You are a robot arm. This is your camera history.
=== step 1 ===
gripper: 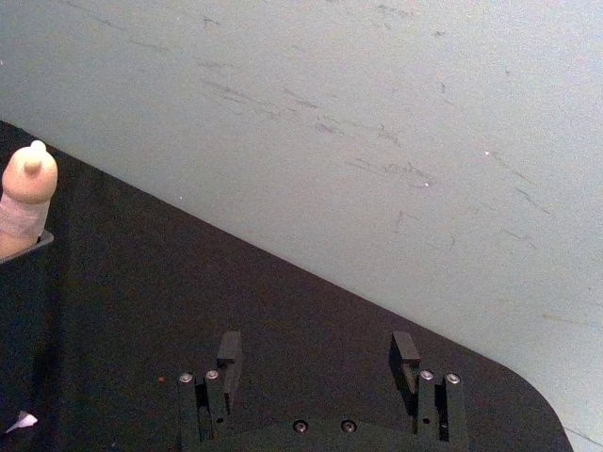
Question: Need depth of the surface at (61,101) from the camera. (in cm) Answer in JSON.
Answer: {"estimate_cm": 47.2}

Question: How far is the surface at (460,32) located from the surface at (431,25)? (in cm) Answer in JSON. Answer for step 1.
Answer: {"estimate_cm": 2.6}

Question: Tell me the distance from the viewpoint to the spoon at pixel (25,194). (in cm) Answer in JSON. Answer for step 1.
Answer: {"estimate_cm": 13.7}

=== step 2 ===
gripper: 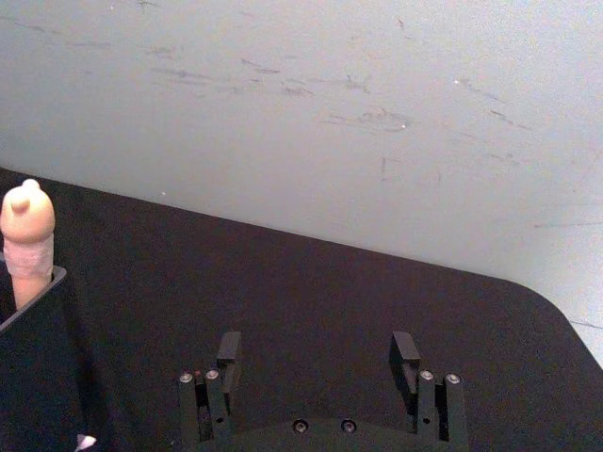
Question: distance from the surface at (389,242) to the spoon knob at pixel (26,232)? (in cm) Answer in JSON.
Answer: {"estimate_cm": 38.5}

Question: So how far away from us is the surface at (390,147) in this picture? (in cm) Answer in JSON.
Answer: {"estimate_cm": 39.7}

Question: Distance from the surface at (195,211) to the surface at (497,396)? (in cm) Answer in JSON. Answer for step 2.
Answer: {"estimate_cm": 37.6}

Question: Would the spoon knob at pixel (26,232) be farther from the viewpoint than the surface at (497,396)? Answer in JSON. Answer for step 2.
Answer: {"estimate": false}

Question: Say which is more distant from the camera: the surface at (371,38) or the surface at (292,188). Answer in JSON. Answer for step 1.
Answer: {"estimate": "surface at (292,188)"}

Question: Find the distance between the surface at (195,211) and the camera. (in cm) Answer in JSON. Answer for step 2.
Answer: {"estimate_cm": 47.1}

